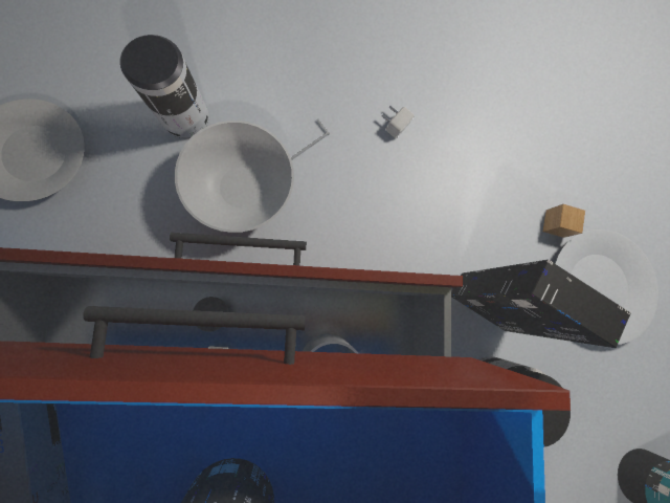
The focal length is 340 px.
Between the plate at (37, 149) and the can at (164, 84), the one lying at greater depth is the plate.
Between the bowl at (233, 176) and point (349, 479), the one lying at greater depth is the bowl at (233, 176).
Between point (632, 472) and point (356, 368), the one lying at greater depth is point (632, 472).
